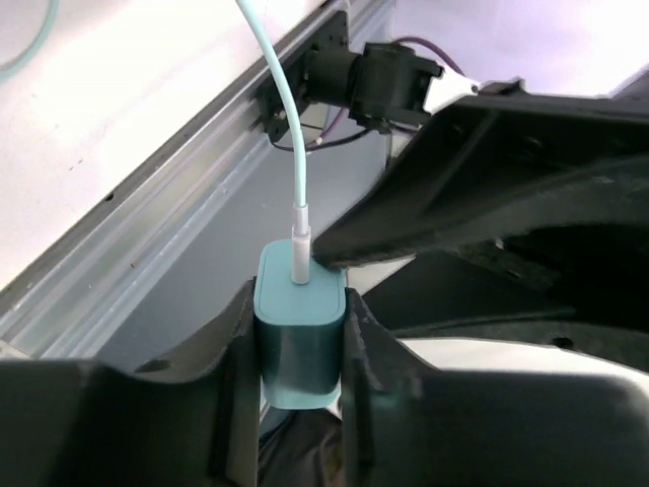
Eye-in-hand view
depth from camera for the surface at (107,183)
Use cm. It's about 29 cm away.
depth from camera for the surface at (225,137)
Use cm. It's about 39 cm away.
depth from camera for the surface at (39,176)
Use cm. It's about 24 cm away.
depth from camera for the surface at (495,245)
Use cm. It's about 17 cm away.
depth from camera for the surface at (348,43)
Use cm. It's about 53 cm away.
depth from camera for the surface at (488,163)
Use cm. It's about 14 cm away.
